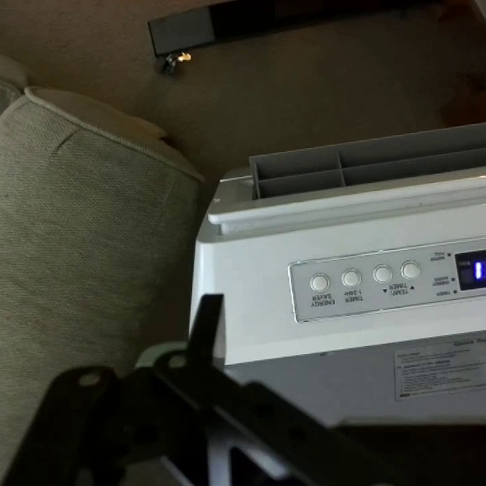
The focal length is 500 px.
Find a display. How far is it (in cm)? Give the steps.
Pixel: (482, 265)
Endpoints: (479, 250), (485, 287)
Span in the image = sqrt((485 - 479)^2 + (287 - 250)^2) = 37 px
Actual span ≈ 3.0 cm
Distance = focal length * actual span / span in the image = 500 * 3.0 / 37 = 40.5 cm
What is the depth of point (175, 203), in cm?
55.7
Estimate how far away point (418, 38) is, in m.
1.159
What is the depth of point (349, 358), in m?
0.413
